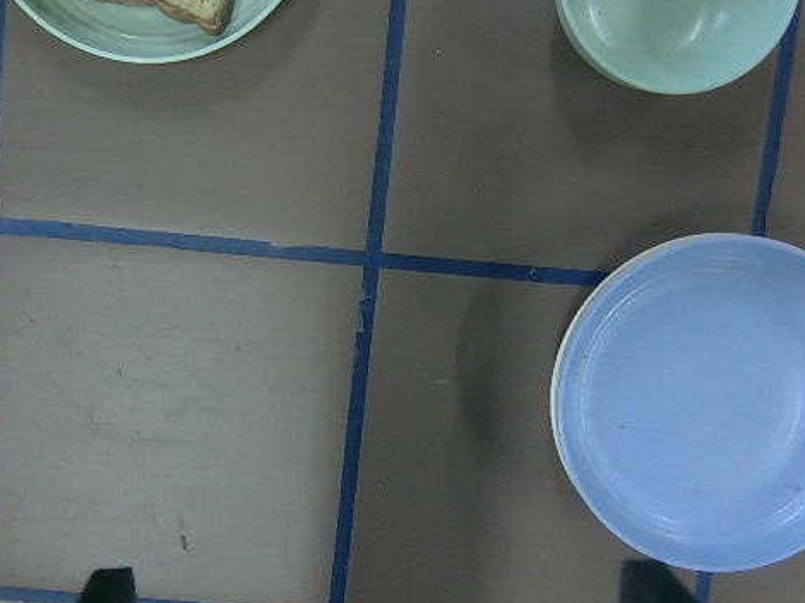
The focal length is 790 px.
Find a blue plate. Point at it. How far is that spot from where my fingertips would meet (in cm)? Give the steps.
Where the fingertips would meet: pixel (372, 582), depth ≈ 16.0 cm
Blue plate: pixel (704, 384), depth ≈ 50.5 cm
Ahead = object depth - fingertip depth = 50.5 - 16.0 = 34.5 cm
Right of the fingertips ≈ 23.8 cm
Down from the fingertips ≈ -0.2 cm
Distance = √(ahead² + right² + down²) = √(34.5² + 23.8² + (-0.2)²) = 41.9 cm
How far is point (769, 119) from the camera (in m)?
0.50
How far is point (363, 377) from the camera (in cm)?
50.8
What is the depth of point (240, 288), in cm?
50.1
